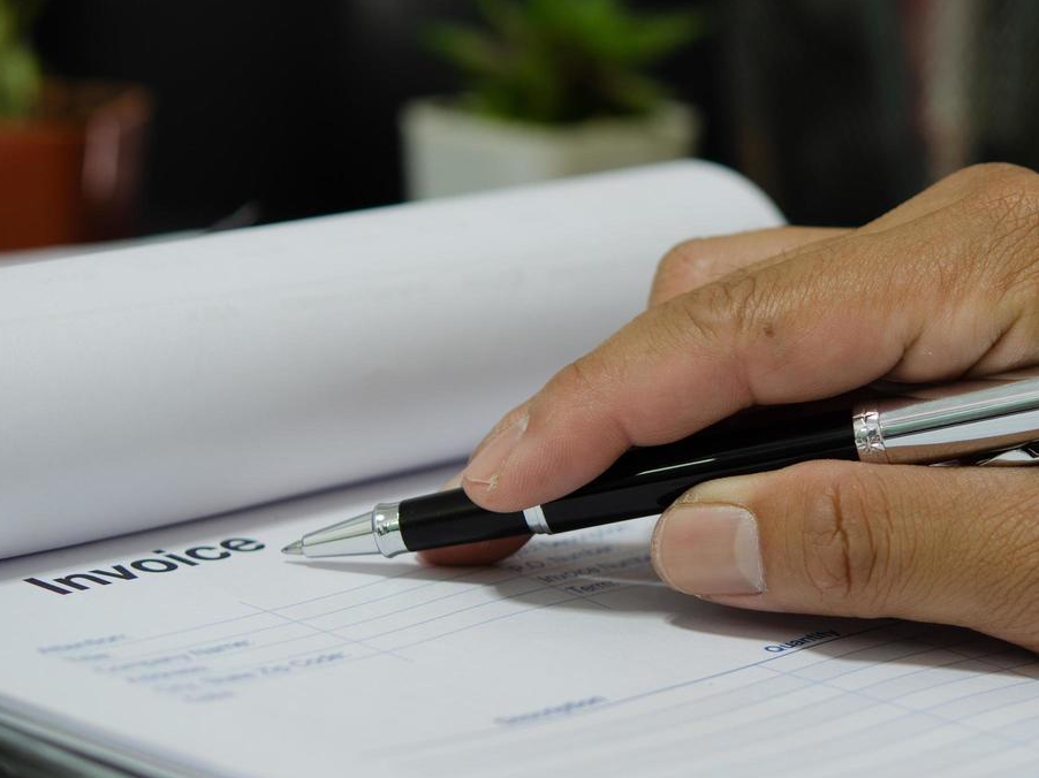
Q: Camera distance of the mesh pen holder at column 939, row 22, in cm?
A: approximately 54.7 cm
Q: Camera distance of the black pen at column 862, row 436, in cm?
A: approximately 32.5 cm
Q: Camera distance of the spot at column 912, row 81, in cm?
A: approximately 55.5 cm
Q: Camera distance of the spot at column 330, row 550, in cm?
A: approximately 34.1 cm
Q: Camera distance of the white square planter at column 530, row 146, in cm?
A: approximately 52.9 cm
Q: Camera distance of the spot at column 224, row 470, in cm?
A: approximately 35.2 cm
